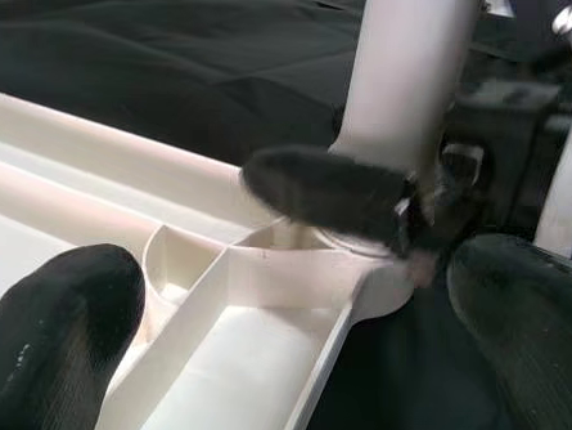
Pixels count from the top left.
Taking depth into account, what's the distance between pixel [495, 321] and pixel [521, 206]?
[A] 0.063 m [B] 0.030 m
[A] 0.063 m

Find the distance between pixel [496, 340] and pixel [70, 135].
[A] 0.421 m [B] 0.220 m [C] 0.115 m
[B] 0.220 m

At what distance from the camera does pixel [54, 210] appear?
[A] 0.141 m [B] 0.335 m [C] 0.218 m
[C] 0.218 m

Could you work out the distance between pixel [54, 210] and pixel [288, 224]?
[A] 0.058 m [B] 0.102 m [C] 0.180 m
[B] 0.102 m

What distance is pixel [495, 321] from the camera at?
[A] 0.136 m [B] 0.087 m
[B] 0.087 m

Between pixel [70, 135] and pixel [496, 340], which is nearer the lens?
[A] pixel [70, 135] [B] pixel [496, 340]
[B] pixel [496, 340]

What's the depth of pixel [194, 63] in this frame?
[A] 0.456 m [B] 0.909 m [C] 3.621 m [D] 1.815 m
[A] 0.456 m

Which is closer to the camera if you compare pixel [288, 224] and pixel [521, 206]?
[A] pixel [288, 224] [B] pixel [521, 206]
[B] pixel [521, 206]

